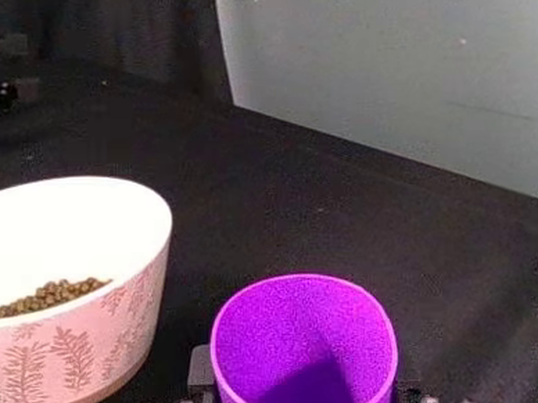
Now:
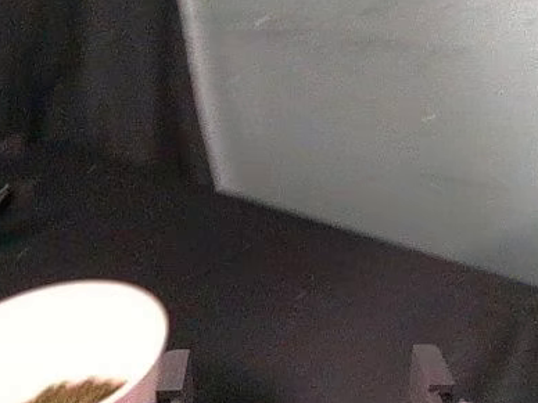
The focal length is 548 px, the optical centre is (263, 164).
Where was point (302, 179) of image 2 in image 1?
[323, 106]
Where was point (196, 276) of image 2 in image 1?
[209, 186]
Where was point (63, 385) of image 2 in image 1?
[62, 283]
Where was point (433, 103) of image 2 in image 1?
[470, 24]
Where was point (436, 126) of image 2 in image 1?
[470, 50]
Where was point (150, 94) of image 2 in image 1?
[167, 11]
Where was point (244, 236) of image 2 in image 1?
[262, 149]
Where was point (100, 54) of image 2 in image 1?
out of view
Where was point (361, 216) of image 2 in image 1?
[382, 147]
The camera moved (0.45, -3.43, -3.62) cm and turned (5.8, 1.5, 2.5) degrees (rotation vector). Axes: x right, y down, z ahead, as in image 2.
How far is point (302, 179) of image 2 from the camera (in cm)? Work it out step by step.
Same point in image 1: (323, 106)
Lens distortion: small
Corrected for the turn = (323, 106) rotated by (-5.8, -1.5, -2.5) degrees = (307, 160)
Disparity in y = 160 - 179 = -19 px
Pixels from centre = 160 - 164 = -4 px
Depth = (focal length * move down - pixels from centre * move ahead) / disparity = (548 * (-3.43) - (-4) * (-3.62)) / (-19) = (-1879.64 - 14.48) / (-19) = -1894.12 / (-19) = 99.7 cm
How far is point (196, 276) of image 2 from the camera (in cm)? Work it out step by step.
Same point in image 1: (209, 186)
Lens distortion: small
Corrected for the turn = (209, 186) rotated by (-5.8, -1.5, -2.5) degrees = (196, 245)
Disparity in y = 245 - 276 = -31 px
Pixels from centre = 245 - 164 = 81 px
Depth = (focal length * move down - pixels from centre * move ahead) / disparity = (548 * (-3.43) - 81 * (-3.62)) / (-31) = (-1879.64 - (-293.22)) / (-31) = -1586.42 / (-31) = 51.2 cm
